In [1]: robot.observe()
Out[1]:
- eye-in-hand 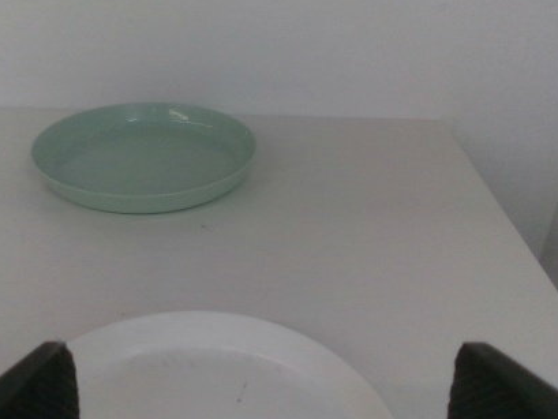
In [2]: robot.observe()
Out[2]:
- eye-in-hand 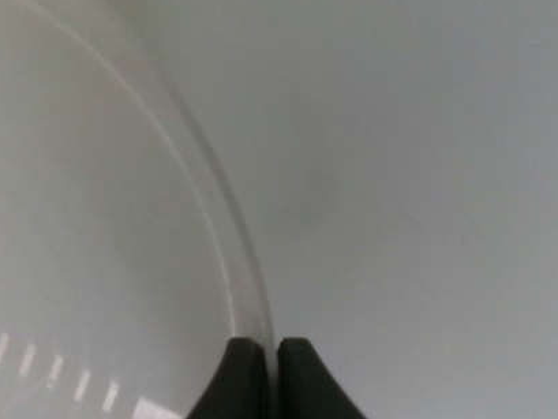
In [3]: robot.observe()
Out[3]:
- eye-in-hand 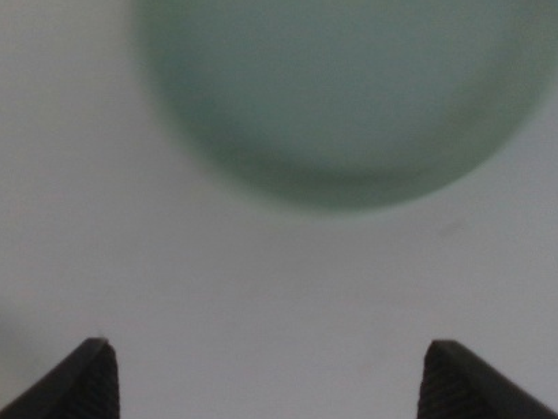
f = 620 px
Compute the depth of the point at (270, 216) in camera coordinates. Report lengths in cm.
28
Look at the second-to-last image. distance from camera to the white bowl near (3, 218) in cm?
13
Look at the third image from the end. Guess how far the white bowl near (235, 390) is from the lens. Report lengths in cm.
32
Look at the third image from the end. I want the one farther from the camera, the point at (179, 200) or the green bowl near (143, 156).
green bowl near (143, 156)
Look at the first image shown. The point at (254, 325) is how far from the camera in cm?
35
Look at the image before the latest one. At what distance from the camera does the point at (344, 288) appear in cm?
20
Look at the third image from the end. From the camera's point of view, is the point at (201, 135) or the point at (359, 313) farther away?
point at (201, 135)
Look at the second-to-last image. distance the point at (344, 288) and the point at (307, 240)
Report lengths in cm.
2
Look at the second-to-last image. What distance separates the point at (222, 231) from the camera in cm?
19
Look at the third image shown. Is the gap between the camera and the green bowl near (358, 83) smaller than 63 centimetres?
yep
